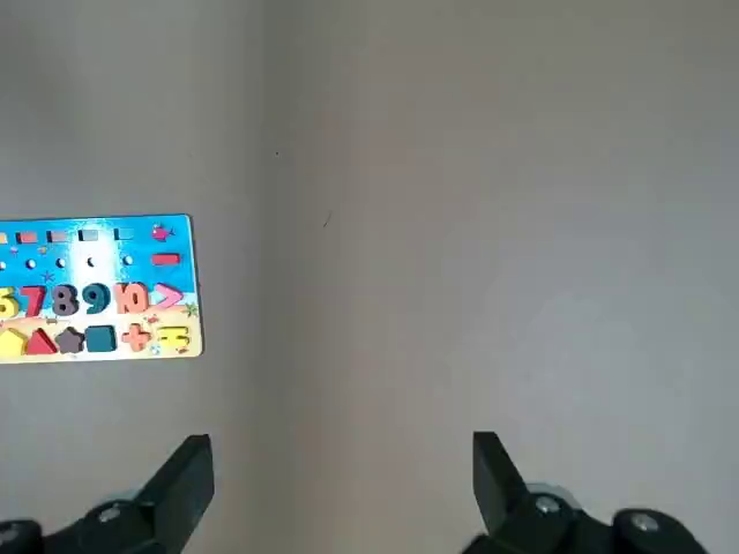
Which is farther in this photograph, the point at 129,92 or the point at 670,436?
the point at 670,436

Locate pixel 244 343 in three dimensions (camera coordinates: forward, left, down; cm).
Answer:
(56.6, 16.1, 8.2)

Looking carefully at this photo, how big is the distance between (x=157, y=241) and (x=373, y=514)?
0.453 m

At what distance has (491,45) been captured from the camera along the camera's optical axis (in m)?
0.510

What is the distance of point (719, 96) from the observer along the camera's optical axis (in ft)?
1.689

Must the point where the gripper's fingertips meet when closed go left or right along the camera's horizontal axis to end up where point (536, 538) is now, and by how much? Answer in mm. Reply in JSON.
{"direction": "right", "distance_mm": 40}

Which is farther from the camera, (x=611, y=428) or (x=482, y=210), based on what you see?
(x=611, y=428)

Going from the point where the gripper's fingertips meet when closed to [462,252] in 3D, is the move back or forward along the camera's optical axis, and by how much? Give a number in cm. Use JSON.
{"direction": "forward", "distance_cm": 39.0}

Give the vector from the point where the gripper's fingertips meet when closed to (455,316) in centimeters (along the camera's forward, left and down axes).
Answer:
(40.2, -11.4, -0.7)

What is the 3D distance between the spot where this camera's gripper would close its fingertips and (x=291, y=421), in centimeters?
45.5

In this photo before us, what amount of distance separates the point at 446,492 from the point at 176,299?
16.99 inches

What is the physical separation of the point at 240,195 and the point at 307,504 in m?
0.416

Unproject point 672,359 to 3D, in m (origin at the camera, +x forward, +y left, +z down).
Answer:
(0.563, -0.383, 0.102)

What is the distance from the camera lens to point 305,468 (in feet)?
1.936

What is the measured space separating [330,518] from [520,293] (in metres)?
0.391

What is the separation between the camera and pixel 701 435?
577 mm

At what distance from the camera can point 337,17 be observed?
19.98 inches

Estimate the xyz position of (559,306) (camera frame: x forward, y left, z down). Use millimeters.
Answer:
(554, -234, 34)

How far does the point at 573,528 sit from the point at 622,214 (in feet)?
1.750

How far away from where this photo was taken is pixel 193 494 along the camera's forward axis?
125 mm

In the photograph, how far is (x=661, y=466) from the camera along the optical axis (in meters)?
0.584

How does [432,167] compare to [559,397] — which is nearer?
[432,167]

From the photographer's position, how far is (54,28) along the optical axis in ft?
1.683

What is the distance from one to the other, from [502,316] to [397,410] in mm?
180

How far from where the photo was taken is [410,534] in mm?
603
